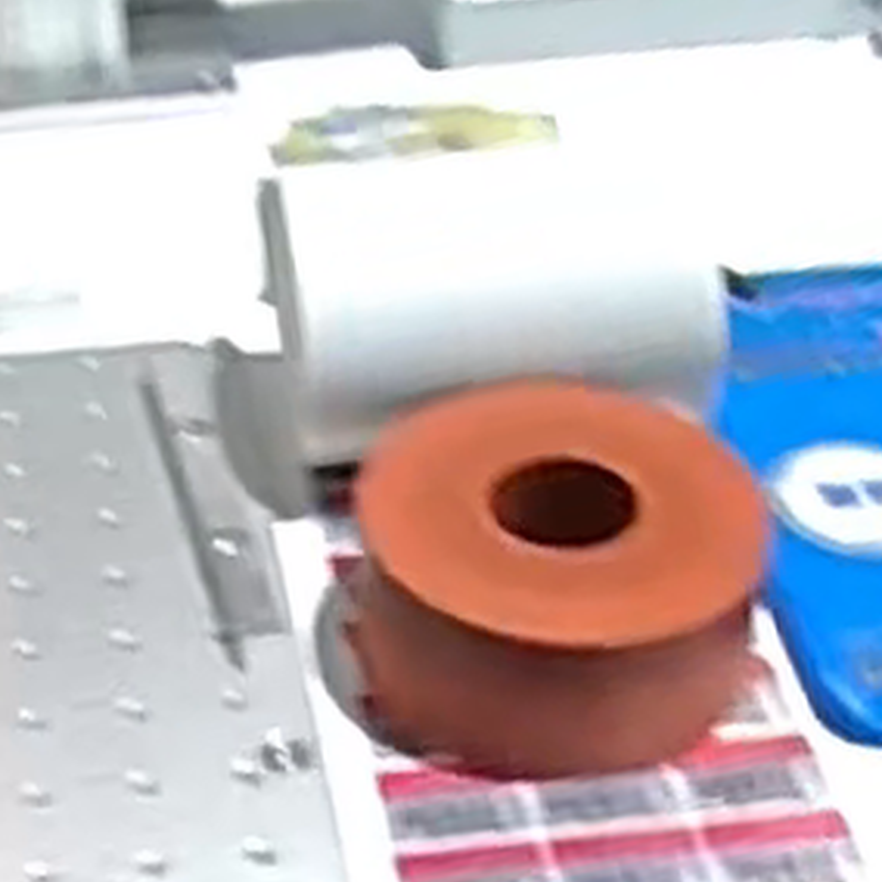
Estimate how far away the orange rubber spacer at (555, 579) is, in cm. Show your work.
Edge pixels: (340, 579), (764, 579)
True span ≈ 10.5 cm
Span in pixels = 764 − 340 = 424 px
Focal length ≈ 2150 px
Depth = focal length × true span / span in pixels = 2150 × 10.5 / 424 = 53.2 cm
